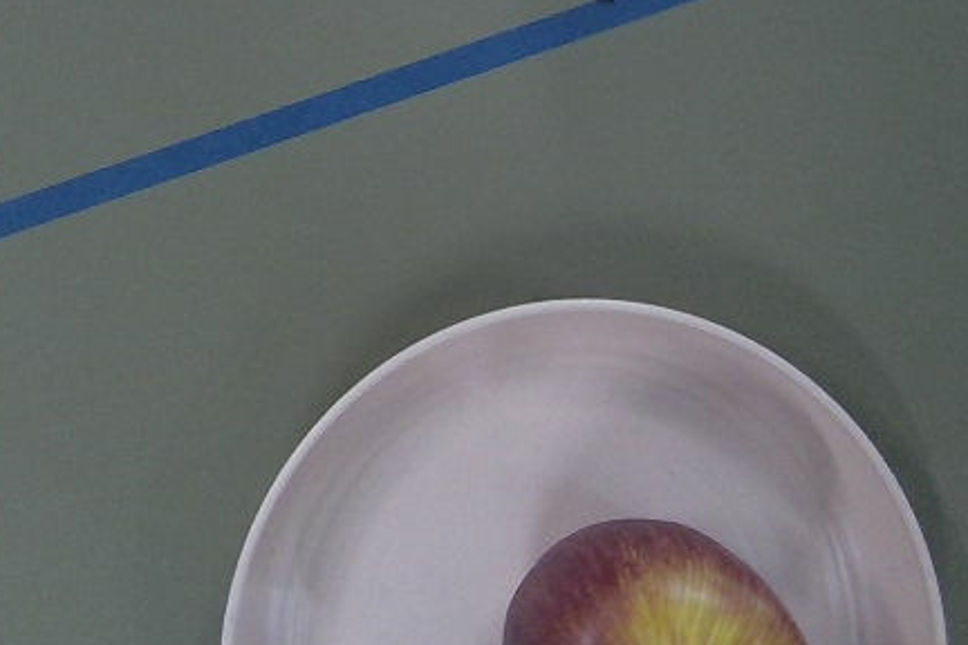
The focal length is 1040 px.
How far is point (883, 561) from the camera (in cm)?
29.5
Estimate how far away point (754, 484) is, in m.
0.31
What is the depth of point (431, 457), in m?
0.30
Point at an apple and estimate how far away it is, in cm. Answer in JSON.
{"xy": [646, 637], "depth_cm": 24.1}
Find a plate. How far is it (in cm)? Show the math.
Position in the image: (541, 419)
Endpoints: (254, 521), (915, 521)
Span in pixels = 915 - 254 = 661 px
True span: about 18.4 cm
Distance from the camera = focal length * true span / span in pixels = 1040 * 18.4 / 661 = 29.0 cm
